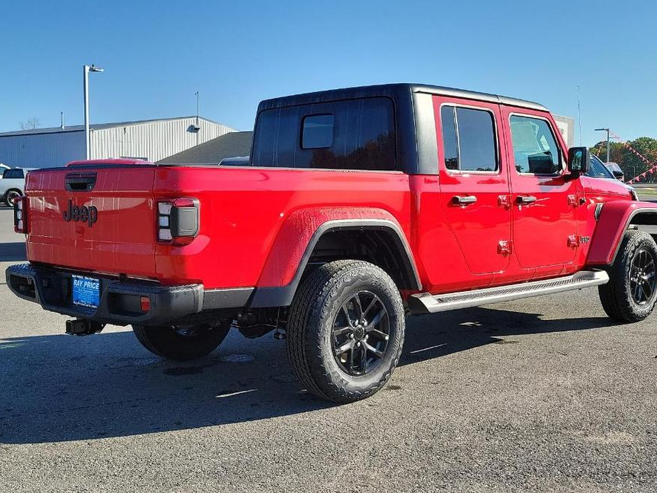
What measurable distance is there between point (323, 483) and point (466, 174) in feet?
8.86

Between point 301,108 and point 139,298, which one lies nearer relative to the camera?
point 139,298

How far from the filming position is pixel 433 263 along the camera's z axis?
4.98 metres

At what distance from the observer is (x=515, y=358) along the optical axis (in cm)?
556

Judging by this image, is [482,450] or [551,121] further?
[551,121]

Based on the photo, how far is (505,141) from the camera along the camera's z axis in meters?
5.65

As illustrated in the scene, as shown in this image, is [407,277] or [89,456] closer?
[89,456]

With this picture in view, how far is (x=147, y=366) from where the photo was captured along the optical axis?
5.45m

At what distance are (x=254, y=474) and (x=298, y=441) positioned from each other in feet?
1.55

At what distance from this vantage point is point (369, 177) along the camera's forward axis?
4578 mm

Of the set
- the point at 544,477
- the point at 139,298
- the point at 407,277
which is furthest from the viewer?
the point at 407,277

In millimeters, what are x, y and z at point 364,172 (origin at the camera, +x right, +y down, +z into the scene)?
(226, -459, 4562)

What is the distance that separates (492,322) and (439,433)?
332cm

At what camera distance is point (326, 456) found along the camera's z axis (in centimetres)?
360

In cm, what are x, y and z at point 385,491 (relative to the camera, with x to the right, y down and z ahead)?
(25, 106, 318)

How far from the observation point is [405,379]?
501cm

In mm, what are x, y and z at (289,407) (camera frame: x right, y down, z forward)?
(-230, 963, 4398)

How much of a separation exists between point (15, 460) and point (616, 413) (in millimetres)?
3224

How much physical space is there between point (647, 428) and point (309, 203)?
223cm

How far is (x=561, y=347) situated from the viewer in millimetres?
5946

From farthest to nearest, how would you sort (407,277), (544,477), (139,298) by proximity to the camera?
(407,277)
(139,298)
(544,477)

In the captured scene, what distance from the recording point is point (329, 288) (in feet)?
14.1

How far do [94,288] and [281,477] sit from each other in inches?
64.7
